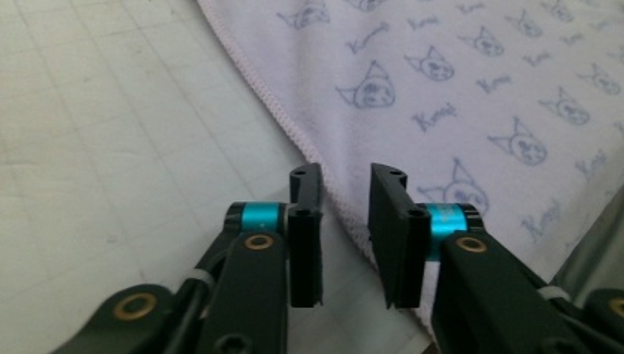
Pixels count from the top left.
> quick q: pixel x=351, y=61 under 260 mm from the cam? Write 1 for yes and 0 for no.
1
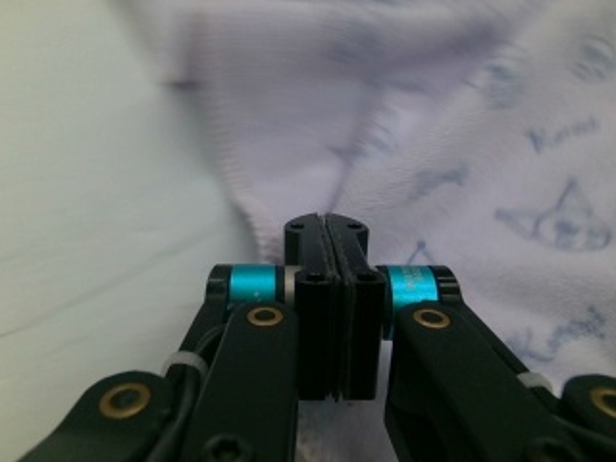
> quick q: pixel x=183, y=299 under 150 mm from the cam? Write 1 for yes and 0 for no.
1
